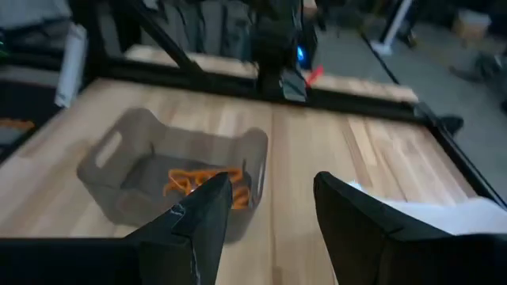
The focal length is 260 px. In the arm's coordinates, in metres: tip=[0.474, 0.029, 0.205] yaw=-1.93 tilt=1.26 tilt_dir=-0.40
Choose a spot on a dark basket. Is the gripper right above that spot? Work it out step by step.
Dark basket: pixel (118, 171)
Where the gripper would land: below the image
Offset right in the image ≈ -0.167 m
Offset up in the image ≈ 0.164 m
Image right, in the arm's axes = (cos(yaw), sin(yaw)) = (cos(-1.93), sin(-1.93)) = (-0.352, -0.936)
Image up, in the arm's axes = (-sin(yaw), cos(yaw)) = (0.936, -0.352)
Move = offset right × image right + offset up × image up = -0.167 × (-0.352, -0.936) + 0.164 × (0.936, -0.352) = (0.212, 0.099) m
Goal = tip + move = (0.474, 0.029) + (0.212, 0.099) = (0.686, 0.128) m
Distance to move = √(0.212² + 0.099²) = 0.234 m
Lined up (within 0.02 m)? 0.234 ≥ 0.02, so no
